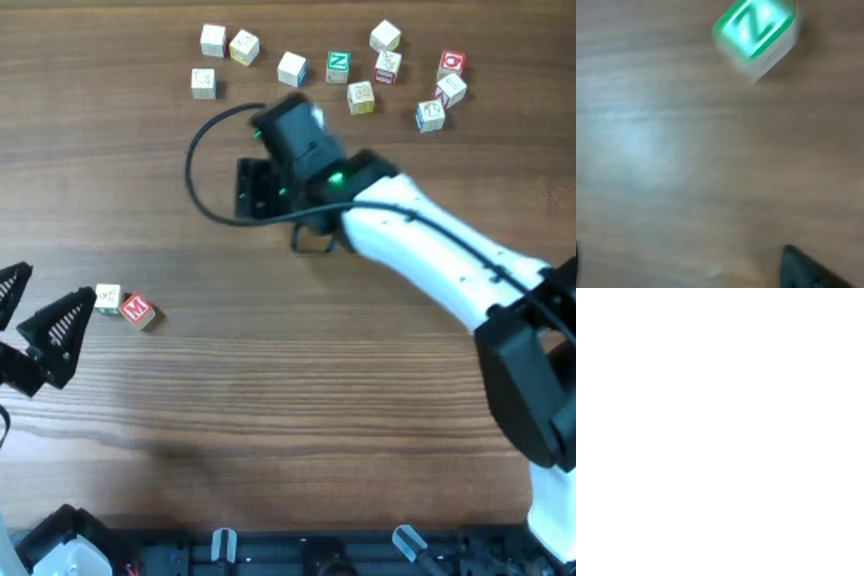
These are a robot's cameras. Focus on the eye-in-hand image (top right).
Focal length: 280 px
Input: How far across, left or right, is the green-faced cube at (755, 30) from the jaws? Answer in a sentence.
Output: The left/right displacement of the green-faced cube at (755, 30) relative to the tool tip is 3.8 cm to the right.
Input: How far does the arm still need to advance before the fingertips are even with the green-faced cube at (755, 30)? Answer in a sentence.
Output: Depth-wise, along the approach, the green-faced cube at (755, 30) lies in front of the fingers by 8.0 cm.
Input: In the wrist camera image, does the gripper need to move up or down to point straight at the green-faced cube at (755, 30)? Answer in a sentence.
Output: To aim directly at the green-faced cube at (755, 30), the end effector must shift, in its own camera frame, up.
